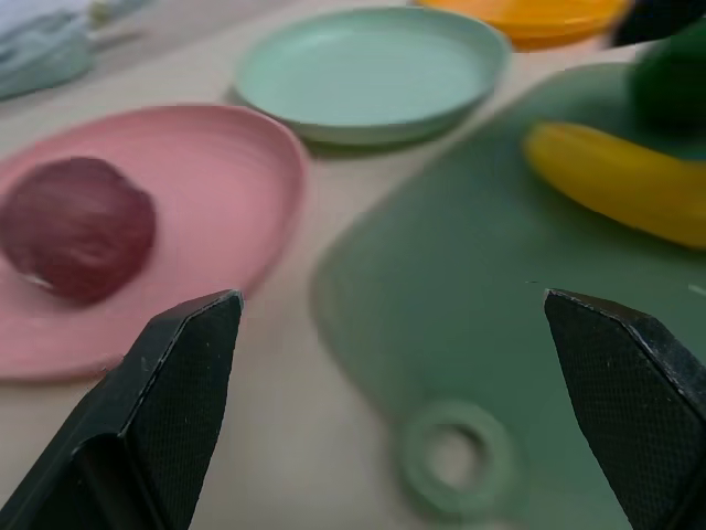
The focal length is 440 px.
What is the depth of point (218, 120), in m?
0.278
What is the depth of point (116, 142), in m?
0.286
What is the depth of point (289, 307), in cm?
19.3
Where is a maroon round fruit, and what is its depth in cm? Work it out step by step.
Location: (77, 225)
Opposite edges: (32, 282), (120, 174)
Apparent span = √((120 − 32)² + (282 − 174)²) = 139 px
True span ≈ 5.9 cm
Distance from the camera = focal length × true span / apparent span = 440 × 5.9 / 139 = 18.7 cm
